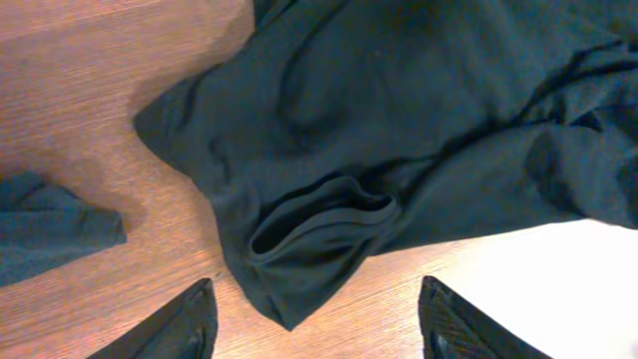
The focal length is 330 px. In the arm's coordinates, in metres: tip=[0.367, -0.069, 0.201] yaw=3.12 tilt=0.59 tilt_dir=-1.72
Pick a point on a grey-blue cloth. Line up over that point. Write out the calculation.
Grey-blue cloth: pixel (50, 234)
Spot straight below the gripper: (300, 245)
Gap right in the image ≈ -0.195 m
Gap up in the image ≈ 0.009 m
Image right, in the arm's axes = (cos(yaw), sin(yaw)) = (cos(3.12), sin(3.12)) = (-1.000, 0.022)
Image up, in the arm's axes = (-sin(yaw), cos(yaw)) = (-0.022, -1.000)
Move = gap right * image right + gap up * image up = -0.195 * (-1.000, 0.022) + 0.009 * (-0.022, -1.000) = (0.195, -0.013) m
Target = tip + move = (0.367, -0.069) + (0.195, -0.013) = (0.562, -0.082) m
Distance to move = sqrt(0.195^2 + (-0.013)^2) = 0.195 m
Lined up to begin with (within 0.02 m)? 0.195 >= 0.02, so no
